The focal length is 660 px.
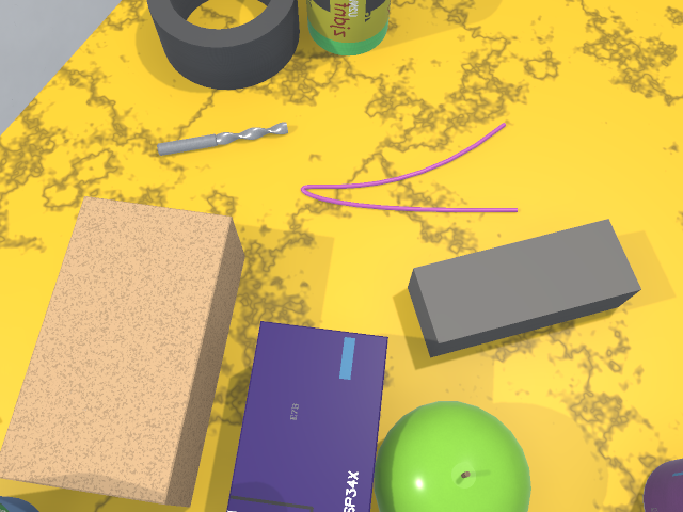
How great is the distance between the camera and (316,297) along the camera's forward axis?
0.437m

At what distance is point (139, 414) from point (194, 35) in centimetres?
26.1

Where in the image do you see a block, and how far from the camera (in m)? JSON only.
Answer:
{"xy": [521, 287], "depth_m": 0.403}

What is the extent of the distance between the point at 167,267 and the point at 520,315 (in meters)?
0.209

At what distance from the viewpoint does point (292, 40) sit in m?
0.497

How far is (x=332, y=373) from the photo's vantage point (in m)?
0.345

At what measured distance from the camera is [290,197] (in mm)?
465

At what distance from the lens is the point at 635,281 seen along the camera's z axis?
1.328ft

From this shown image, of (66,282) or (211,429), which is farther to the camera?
(211,429)

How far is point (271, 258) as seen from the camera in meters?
0.447

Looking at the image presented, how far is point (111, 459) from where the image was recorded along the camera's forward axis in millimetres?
337

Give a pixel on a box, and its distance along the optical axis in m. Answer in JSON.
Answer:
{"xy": [128, 354], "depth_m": 0.357}

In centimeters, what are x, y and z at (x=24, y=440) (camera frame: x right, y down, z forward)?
(-16.3, 9.5, 34.0)

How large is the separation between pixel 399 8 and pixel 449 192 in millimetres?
168

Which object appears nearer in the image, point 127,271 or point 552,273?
point 127,271

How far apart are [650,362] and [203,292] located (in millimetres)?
284

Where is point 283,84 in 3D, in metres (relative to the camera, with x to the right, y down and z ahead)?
(-0.044, -0.130, 0.501)

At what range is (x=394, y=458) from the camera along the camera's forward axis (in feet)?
1.112

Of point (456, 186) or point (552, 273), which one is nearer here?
point (552, 273)
